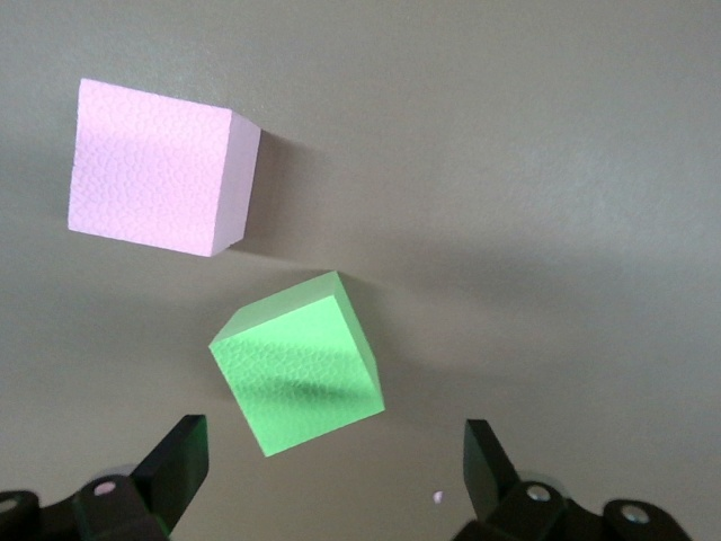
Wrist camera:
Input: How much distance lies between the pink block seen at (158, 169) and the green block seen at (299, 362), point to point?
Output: About 9.9 centimeters.
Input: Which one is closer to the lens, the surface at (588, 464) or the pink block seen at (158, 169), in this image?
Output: The pink block seen at (158, 169).
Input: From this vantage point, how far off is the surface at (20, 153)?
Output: About 22.8 centimeters.
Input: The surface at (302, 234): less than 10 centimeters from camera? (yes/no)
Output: No.
